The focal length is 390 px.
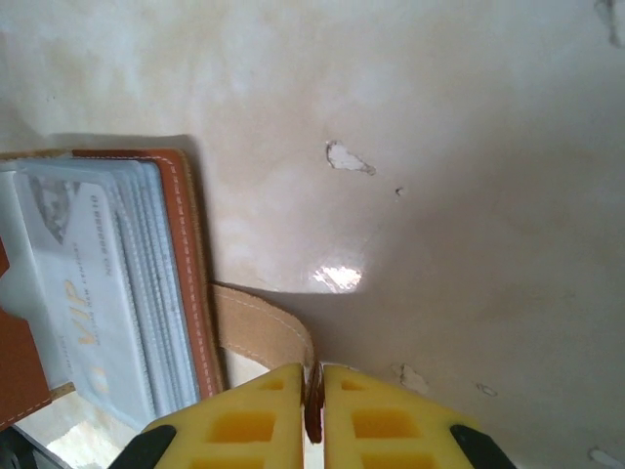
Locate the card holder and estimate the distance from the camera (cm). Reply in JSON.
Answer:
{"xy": [187, 265], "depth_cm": 11.3}

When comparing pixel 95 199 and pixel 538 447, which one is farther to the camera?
pixel 95 199

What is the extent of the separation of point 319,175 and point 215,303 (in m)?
0.056

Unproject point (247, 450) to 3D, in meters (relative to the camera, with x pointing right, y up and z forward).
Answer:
(-0.010, -0.032, 0.057)

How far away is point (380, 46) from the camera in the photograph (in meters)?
0.073

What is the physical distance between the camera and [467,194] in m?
0.073

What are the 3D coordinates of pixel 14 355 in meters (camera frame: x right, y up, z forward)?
(-0.117, -0.046, 0.149)

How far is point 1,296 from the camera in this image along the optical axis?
0.141 metres

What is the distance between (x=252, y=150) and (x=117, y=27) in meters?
0.057

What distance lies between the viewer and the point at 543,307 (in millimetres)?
72

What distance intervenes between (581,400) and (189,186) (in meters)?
0.103

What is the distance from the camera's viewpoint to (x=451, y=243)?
0.077 m

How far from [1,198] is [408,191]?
13.8 cm

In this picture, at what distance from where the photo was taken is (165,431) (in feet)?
0.202

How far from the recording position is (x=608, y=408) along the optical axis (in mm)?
71

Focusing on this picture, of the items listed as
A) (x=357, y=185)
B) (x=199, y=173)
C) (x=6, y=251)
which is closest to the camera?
(x=357, y=185)

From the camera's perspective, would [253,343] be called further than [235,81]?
Yes

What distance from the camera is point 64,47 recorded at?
12.3 centimetres
